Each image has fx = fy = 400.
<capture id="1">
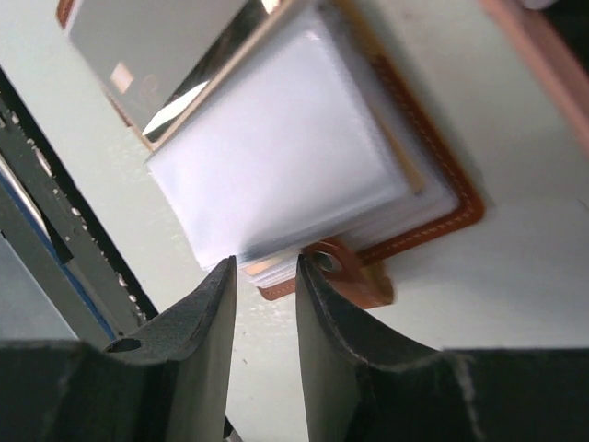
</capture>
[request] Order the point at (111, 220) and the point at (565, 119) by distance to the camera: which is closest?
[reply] the point at (565, 119)
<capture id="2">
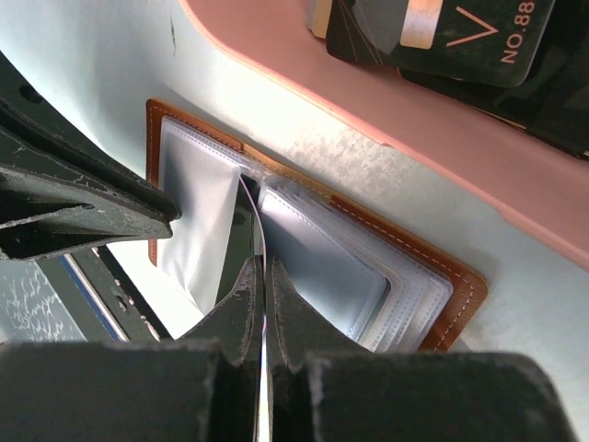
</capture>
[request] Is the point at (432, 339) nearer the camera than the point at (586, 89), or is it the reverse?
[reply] the point at (586, 89)
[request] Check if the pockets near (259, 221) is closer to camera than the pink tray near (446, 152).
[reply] no
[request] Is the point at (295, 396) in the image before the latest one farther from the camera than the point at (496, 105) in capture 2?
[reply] yes
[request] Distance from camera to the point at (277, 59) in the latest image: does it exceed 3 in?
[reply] yes
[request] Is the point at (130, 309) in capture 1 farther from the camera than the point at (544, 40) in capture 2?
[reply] yes
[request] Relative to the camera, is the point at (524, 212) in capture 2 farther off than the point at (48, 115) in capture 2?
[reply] no
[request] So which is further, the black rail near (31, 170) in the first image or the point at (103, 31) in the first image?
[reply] the black rail near (31, 170) in the first image
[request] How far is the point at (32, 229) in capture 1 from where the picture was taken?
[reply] 10.7 in
